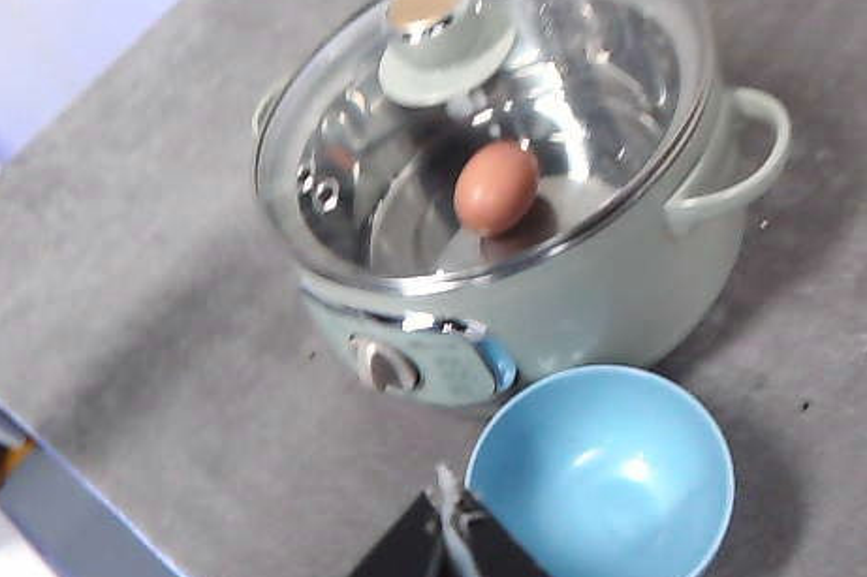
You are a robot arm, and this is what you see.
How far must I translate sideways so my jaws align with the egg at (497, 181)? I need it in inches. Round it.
I'd say 1 inch right.
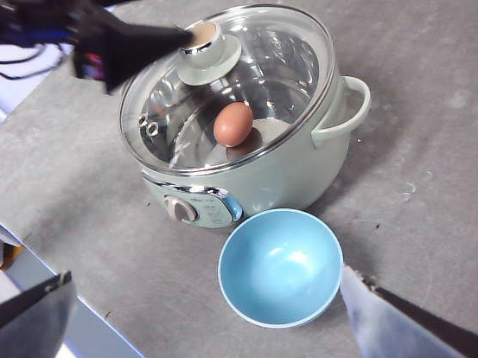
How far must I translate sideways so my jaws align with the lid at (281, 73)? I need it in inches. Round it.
I'd say 3 inches right.
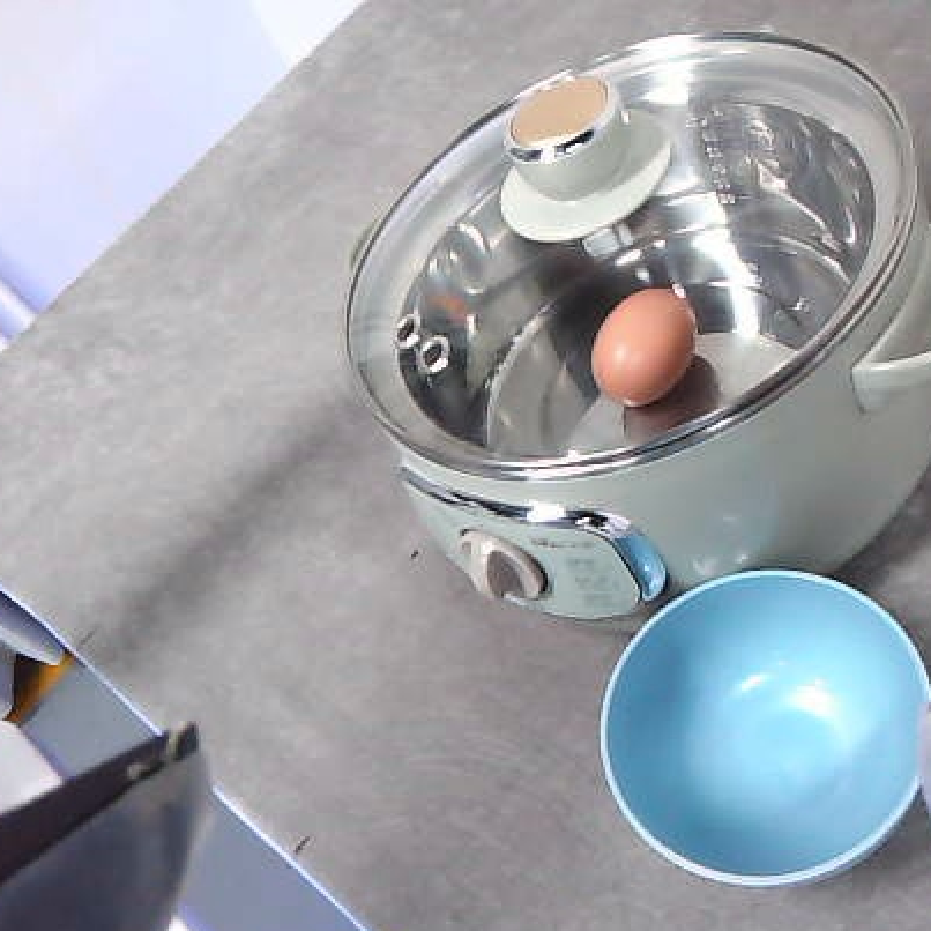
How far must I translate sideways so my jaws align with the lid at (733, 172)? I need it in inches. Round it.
I'd say 3 inches right.
